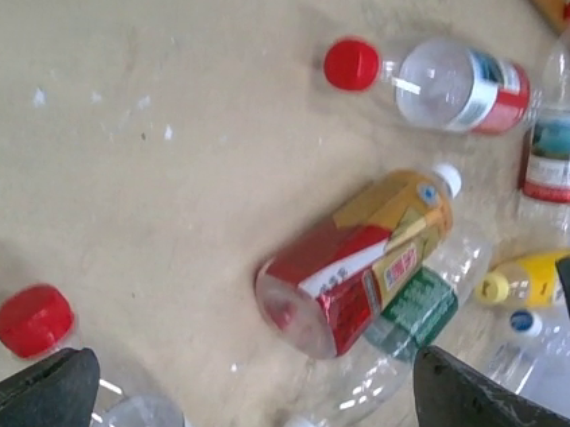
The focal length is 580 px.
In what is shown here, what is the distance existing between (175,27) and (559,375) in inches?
27.99

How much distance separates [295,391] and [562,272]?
0.730 feet

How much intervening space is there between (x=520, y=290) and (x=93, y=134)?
0.462 meters

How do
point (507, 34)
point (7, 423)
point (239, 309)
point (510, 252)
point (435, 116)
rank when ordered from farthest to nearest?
1. point (510, 252)
2. point (507, 34)
3. point (435, 116)
4. point (239, 309)
5. point (7, 423)

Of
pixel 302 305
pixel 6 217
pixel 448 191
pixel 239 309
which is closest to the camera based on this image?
pixel 6 217

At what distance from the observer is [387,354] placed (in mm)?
417

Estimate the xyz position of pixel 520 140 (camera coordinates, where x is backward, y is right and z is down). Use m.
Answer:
(-0.608, 0.244, -0.074)

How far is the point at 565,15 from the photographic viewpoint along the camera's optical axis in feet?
1.851

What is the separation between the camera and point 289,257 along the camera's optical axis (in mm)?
369

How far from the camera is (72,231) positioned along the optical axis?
29.3 cm

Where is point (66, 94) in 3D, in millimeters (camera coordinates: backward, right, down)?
(-279, -104, -56)

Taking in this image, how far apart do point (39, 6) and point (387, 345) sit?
0.307 m

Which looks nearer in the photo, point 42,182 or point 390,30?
point 42,182

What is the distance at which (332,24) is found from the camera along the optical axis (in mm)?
392

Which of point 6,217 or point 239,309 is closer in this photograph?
point 6,217

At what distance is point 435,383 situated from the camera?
0.123 m

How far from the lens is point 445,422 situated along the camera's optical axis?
116mm

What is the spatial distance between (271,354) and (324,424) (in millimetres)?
62

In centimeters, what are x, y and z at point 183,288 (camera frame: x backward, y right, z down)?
(-34.7, -6.1, 4.6)

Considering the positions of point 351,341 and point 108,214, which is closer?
point 108,214

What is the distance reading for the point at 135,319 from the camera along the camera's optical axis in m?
0.327

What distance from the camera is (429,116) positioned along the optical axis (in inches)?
16.20

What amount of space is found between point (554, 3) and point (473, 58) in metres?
0.205
